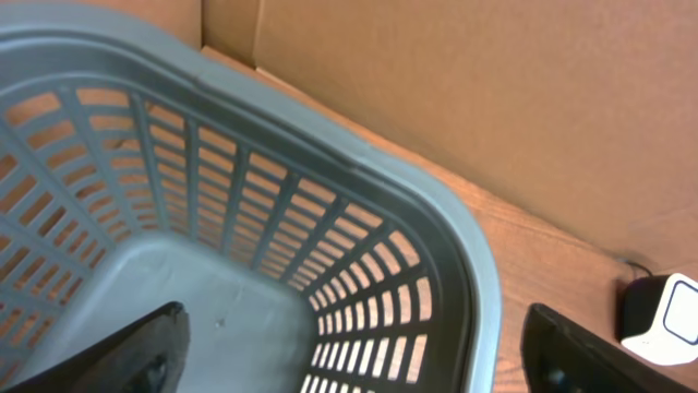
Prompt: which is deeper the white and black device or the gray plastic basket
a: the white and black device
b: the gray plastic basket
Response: a

